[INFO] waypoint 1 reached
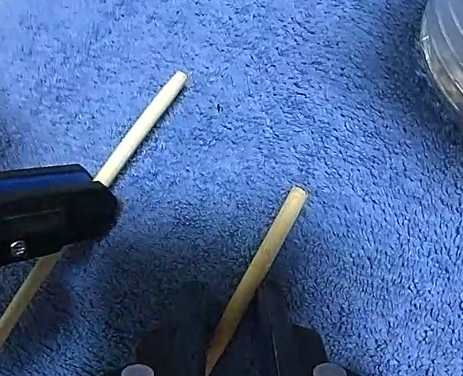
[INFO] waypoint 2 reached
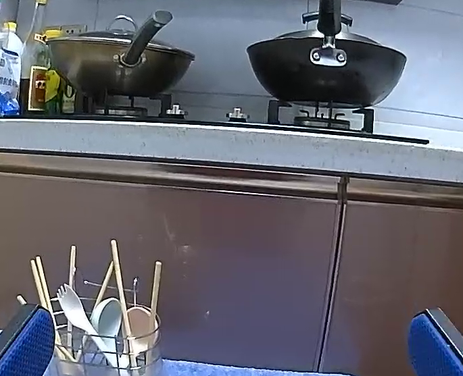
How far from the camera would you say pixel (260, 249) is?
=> ~0.540 meters.
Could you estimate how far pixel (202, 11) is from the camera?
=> ~1.048 meters.
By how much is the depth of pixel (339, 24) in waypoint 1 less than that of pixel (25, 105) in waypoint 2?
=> 0.733 meters.
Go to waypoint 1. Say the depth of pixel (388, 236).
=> ~0.117 meters.
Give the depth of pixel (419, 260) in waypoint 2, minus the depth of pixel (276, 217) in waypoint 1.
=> 0.401 meters.
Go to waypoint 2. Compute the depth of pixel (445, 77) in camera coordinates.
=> ~1.005 meters.
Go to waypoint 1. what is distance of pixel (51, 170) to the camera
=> ~0.123 meters.
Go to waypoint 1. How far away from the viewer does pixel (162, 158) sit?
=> ~0.130 meters.
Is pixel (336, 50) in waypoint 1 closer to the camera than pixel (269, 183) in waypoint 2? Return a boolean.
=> True
